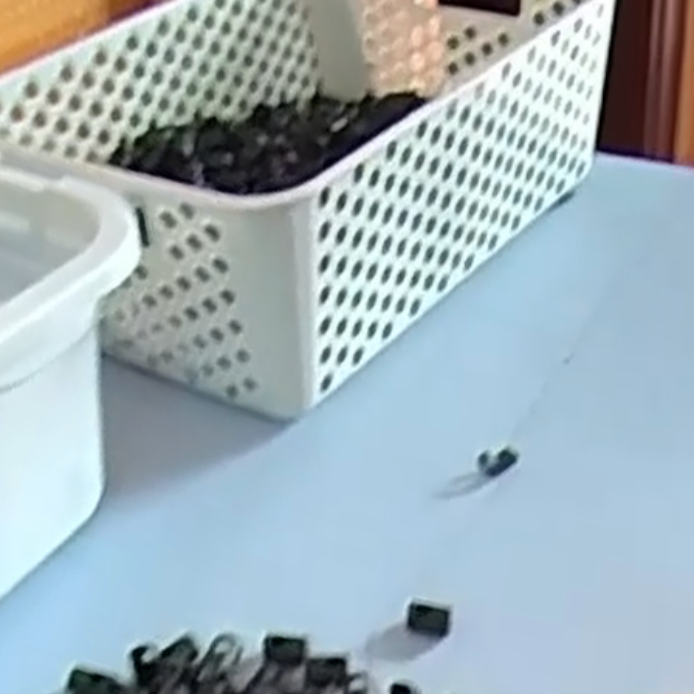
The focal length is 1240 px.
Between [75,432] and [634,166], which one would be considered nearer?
[75,432]

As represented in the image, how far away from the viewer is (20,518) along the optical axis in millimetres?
429

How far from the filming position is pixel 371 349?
0.535 m

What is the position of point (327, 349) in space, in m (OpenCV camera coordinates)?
(-0.008, 0.001, 0.509)

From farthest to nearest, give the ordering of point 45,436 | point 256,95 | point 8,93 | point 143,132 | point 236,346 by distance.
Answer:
point 256,95
point 143,132
point 8,93
point 236,346
point 45,436

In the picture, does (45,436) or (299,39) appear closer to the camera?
(45,436)

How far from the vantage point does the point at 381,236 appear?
1.673 feet

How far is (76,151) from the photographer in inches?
23.43

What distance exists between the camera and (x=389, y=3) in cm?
70.3

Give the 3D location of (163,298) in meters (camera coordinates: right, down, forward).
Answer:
(-0.075, -0.020, 0.504)

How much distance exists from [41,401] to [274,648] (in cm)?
11.4

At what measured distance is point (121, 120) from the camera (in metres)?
0.617

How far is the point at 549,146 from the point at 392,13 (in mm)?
154

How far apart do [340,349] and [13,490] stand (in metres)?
0.151

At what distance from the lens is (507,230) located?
0.603 meters

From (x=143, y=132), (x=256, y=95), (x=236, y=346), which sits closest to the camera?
(x=236, y=346)

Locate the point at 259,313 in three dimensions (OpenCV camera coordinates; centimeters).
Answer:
(-3.4, -1.3, 48.0)

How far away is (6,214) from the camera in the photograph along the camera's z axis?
0.463 m

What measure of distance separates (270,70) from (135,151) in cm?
11.7

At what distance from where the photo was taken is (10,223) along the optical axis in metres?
0.464

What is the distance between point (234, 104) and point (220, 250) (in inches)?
9.13

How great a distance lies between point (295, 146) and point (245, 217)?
0.194m

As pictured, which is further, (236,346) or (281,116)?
(281,116)
